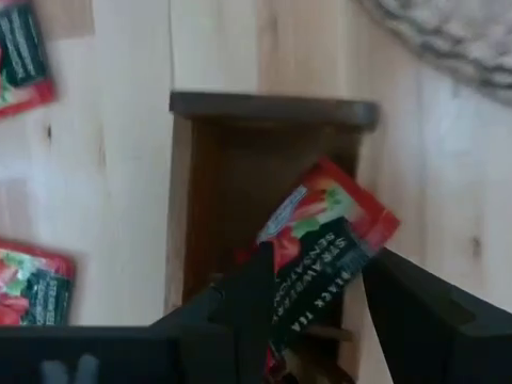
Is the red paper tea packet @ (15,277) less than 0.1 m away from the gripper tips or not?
no

